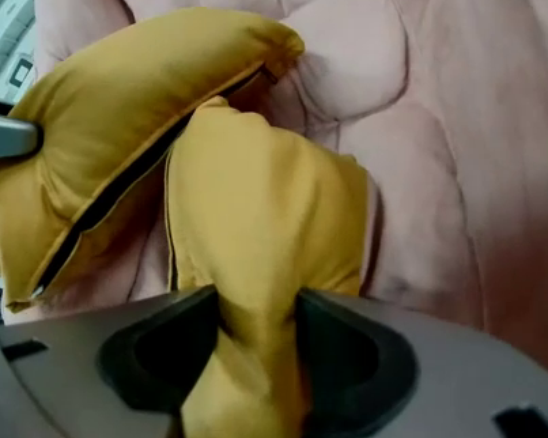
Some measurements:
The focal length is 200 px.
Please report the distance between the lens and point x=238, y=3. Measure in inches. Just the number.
6.5

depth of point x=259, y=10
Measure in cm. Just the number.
17.2

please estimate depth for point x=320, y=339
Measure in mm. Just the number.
79

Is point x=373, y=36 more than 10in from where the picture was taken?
no

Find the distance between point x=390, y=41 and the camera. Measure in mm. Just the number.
139

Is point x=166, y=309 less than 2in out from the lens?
no

